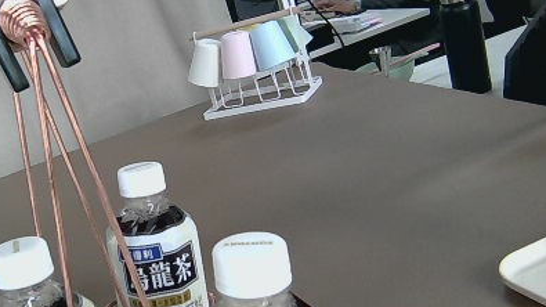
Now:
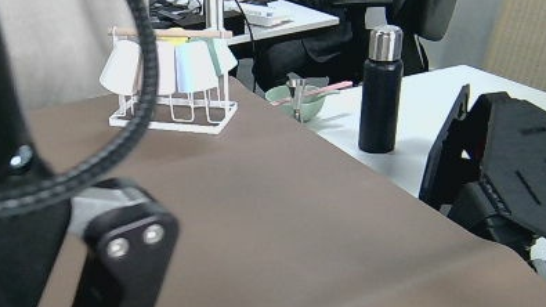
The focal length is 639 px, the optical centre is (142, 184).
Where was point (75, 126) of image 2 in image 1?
[174, 127]
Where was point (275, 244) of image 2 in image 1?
[361, 157]
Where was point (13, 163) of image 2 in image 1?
out of view
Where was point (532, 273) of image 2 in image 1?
out of view
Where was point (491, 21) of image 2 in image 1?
out of view
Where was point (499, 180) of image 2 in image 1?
out of view
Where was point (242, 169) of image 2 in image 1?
[328, 118]
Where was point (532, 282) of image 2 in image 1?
out of view
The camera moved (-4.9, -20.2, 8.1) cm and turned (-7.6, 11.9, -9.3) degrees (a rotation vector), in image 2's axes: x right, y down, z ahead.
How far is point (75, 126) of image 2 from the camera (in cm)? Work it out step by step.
Match in image 1: (174, 127)
Lens distortion: small
Without the rotation = (174, 127) rotated by (7.6, -11.9, 9.3) degrees = (56, 34)
Disparity in y = 34 - 126 = -92 px
Pixels from centre = 34 - 184 = -150 px
Depth = (focal length * move down - pixels from centre * move ahead) / disparity = (639 * (-20.2) - (-150) * 8.1) / (-92) = (-12907.8 - (-1215)) / (-92) = -11692.8 / (-92) = 127.1 cm
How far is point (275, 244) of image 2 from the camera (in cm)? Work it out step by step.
Match in image 1: (361, 157)
Lens distortion: small
Without the rotation = (361, 157) rotated by (7.6, -11.9, 9.3) degrees = (231, 99)
Disparity in y = 99 - 244 = -145 px
Pixels from centre = 99 - 184 = -85 px
Depth = (focal length * move down - pixels from centre * move ahead) / disparity = (639 * (-20.2) - (-85) * 8.1) / (-145) = (-12907.8 - (-688.5)) / (-145) = -12219.3 / (-145) = 84.3 cm
